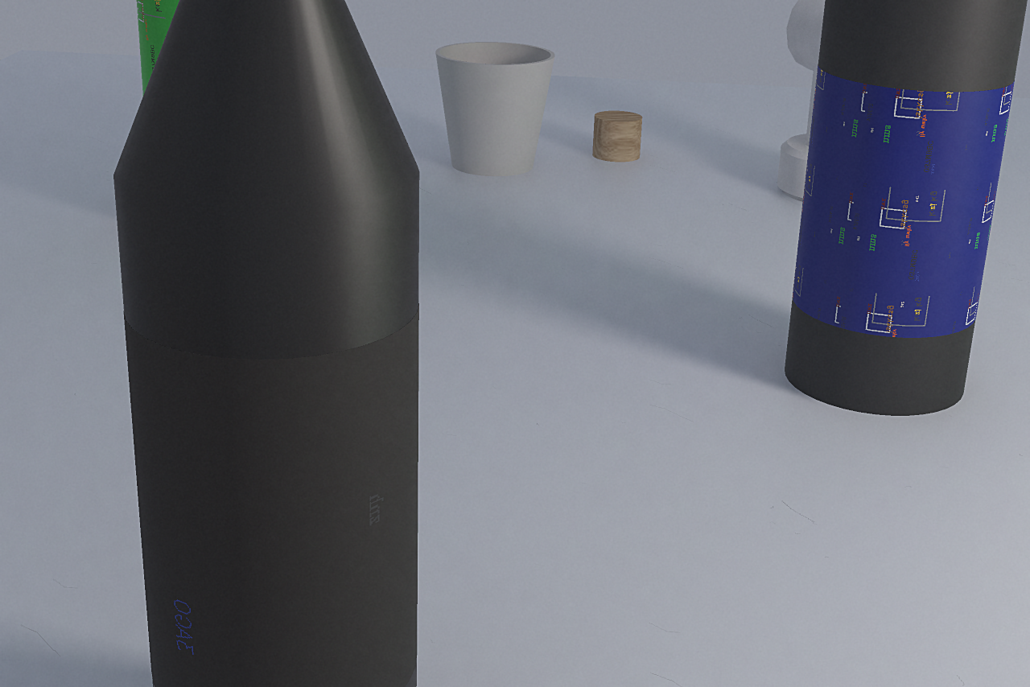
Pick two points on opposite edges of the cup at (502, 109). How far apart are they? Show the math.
True size ≈ 7.2 cm
Edges: (443, 109), (544, 109)
Size in pixels = 544 − 443 = 101 px
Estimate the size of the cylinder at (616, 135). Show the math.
True size ≈ 3.9 cm
Edges: (615, 161), (618, 111)
Size in pixels = √((618 − 615)² + (161 − 111)²) = 50 px
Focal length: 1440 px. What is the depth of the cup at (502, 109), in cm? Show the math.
Depth = focal length × true size / size in pixels = 1440 × 7.2 / 101 = 102.7 cm
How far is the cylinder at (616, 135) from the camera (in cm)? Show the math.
Depth = focal length × true size / size in pixels = 1440 × 3.9 / 50 = 112.3 cm
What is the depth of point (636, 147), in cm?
110.0
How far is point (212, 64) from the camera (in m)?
0.332
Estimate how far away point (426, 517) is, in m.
0.580
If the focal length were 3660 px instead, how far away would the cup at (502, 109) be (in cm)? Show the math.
Depth = focal length × true size / size in pixels = 3660 × 7.2 / 101 = 260.9 cm
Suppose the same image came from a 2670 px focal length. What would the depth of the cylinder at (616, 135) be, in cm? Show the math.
Depth = focal length × true size / size in pixels = 2670 × 3.9 / 50 = 208.3 cm
